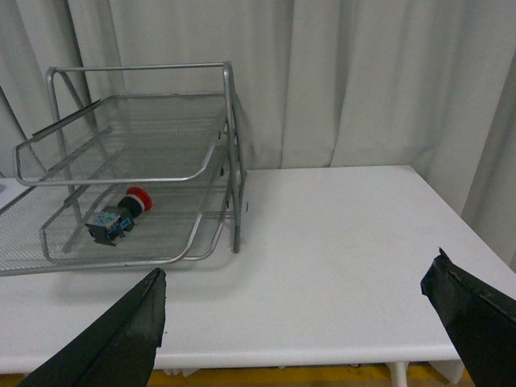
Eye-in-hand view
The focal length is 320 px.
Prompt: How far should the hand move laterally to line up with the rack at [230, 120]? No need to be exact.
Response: 5 cm left

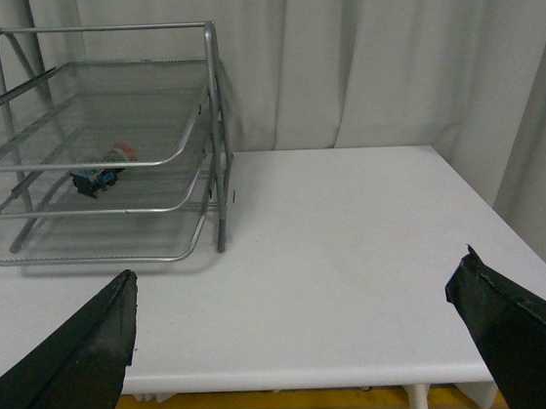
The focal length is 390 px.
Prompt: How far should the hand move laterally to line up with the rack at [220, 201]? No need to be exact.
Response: 5 cm left

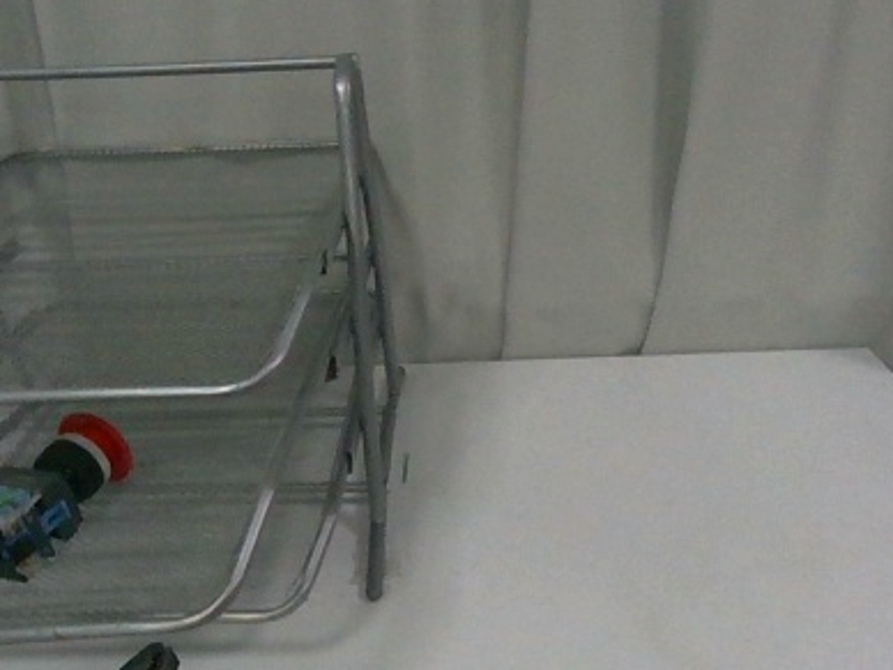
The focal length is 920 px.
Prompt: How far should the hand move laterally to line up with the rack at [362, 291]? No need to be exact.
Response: 5 cm left

